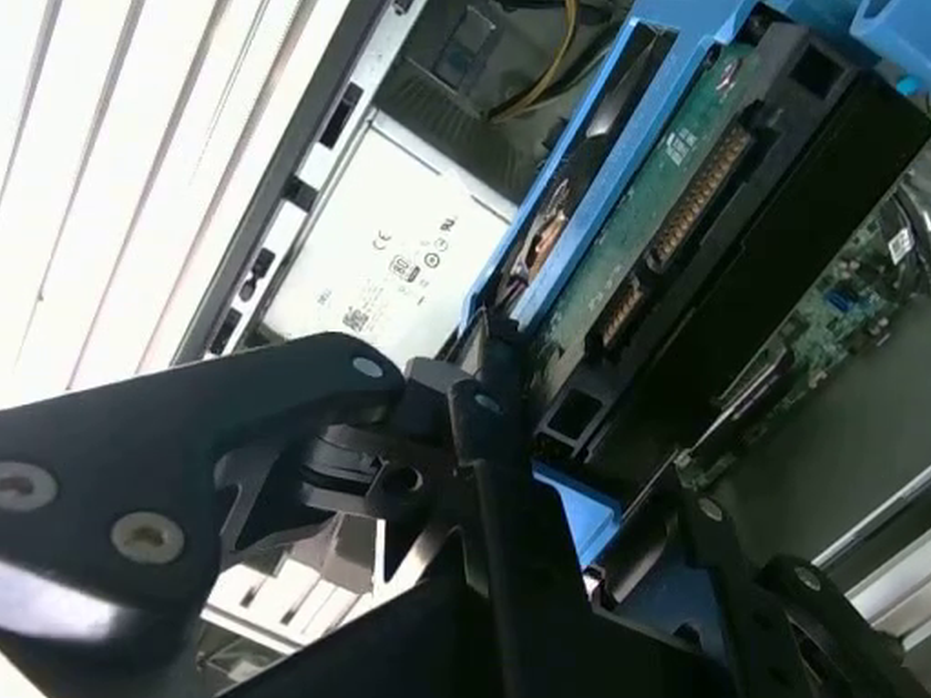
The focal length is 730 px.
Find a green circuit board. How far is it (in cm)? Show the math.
Position in the image: (713, 101)
Endpoints: (532, 387), (749, 47)
Size in pixels = √((749 - 532)² + (387 - 47)²) = 403 px
True size ≈ 6.5 cm
Depth = focal length · true size / size in pixels = 730 · 6.5 / 403 = 11.8 cm
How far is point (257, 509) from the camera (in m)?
0.100
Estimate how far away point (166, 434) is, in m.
0.080
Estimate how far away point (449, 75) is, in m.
0.411
